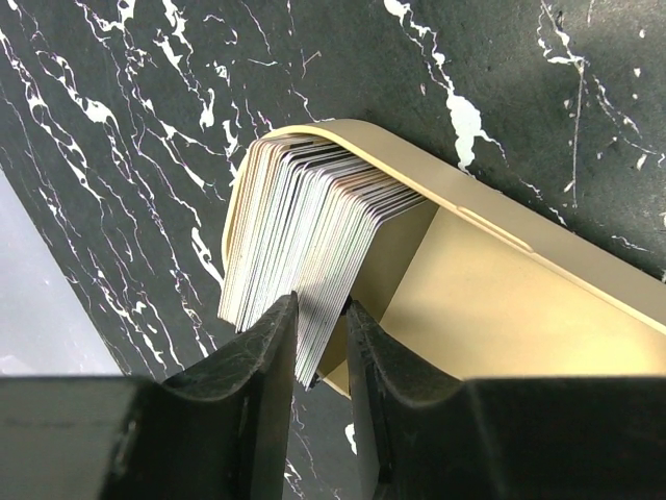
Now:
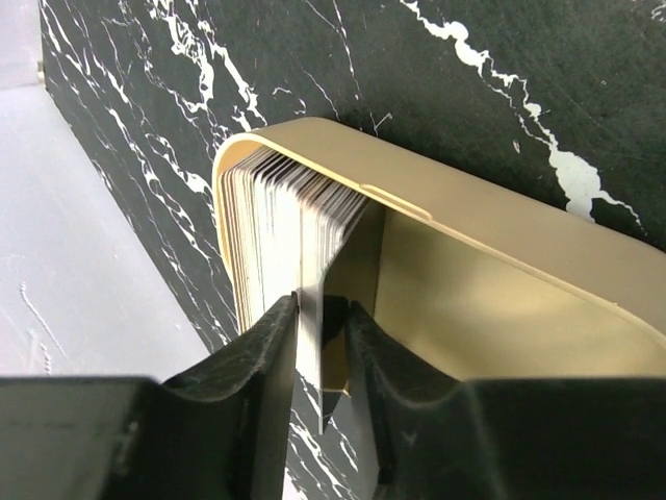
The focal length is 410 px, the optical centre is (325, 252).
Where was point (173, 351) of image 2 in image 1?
[39, 308]
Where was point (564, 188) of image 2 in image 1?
[455, 127]
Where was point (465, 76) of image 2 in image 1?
[389, 24]
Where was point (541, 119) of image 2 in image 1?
[444, 67]
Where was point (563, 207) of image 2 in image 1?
[453, 143]
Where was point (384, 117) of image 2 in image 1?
[313, 54]
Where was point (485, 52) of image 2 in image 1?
[407, 5]
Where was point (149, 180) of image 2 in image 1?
[33, 107]
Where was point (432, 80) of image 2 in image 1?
[360, 24]
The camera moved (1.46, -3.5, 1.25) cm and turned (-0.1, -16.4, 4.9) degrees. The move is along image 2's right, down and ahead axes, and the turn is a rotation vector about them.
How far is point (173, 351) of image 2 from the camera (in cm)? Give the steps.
Same point in image 1: (39, 308)
Lens distortion: small
Without the rotation = (39, 308) rotated by (0.1, 16.4, -4.9) degrees = (192, 316)
Disparity in y = 316 - 351 = -35 px
Pixels from centre = 316 - 252 = 64 px
Depth = (focal length · move down - pixels from centre · move ahead) / disparity = (410 · (-3.5) - 64 · 1.25) / (-35) = (-1435 - 80) / (-35) = -1515 / (-35) = 43.3 cm
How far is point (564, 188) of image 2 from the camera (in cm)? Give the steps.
Same point in image 1: (455, 127)
Lens distortion: small
Without the rotation = (455, 127) rotated by (0.1, 16.4, -4.9) degrees = (588, 90)
Disparity in y = 90 - 188 = -98 px
Pixels from centre = 90 - 252 = -162 px
Depth = (focal length · move down - pixels from centre · move ahead) / disparity = (410 · (-3.5) - (-162) · 1.25) / (-98) = (-1435 - (-202.5)) / (-98) = -1232.5 / (-98) = 12.6 cm
